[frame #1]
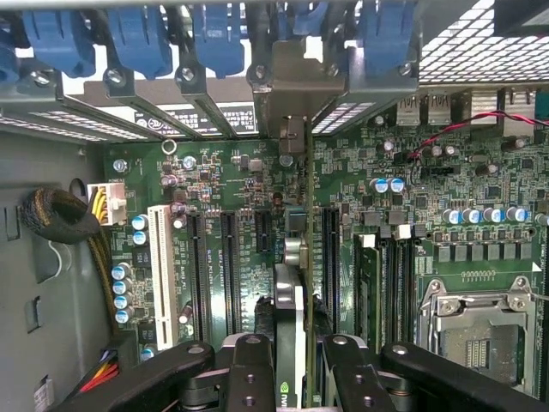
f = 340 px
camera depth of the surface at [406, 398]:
3.5 inches
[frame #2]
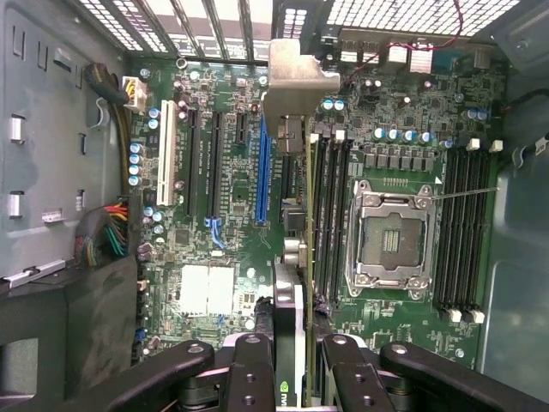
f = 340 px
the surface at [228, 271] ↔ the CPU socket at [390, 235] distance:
5.7 inches
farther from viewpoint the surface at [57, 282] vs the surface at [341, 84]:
The surface at [341, 84]
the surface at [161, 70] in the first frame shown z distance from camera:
3.5 inches
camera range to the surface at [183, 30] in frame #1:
3.5 inches
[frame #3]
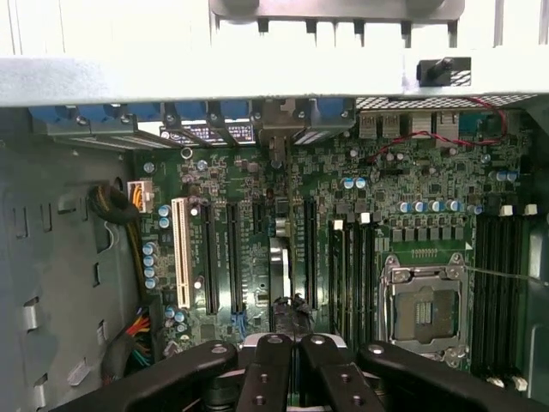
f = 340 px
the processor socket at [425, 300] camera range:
11.1 inches
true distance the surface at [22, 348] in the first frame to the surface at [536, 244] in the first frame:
11.3 inches
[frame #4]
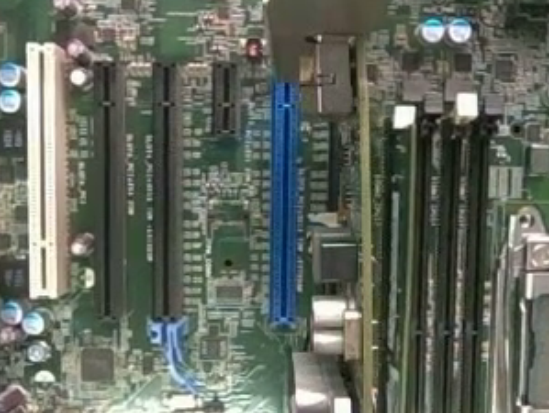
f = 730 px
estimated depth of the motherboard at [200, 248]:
10.2 inches
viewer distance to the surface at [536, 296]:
10.1 inches
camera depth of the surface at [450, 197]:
10.1 inches
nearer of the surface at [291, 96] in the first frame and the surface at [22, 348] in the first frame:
The surface at [291, 96] in the first frame
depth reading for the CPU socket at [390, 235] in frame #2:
11.7 inches
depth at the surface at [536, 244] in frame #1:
8.4 inches
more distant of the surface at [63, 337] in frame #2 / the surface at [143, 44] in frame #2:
The surface at [143, 44] in frame #2
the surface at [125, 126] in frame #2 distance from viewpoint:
10.9 inches
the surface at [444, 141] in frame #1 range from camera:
8.1 inches
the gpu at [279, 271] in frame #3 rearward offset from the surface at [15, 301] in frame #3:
2.6 inches
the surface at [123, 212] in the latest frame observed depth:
10.2 inches
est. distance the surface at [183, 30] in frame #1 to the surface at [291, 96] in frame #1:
1.4 inches
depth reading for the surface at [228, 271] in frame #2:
11.6 inches
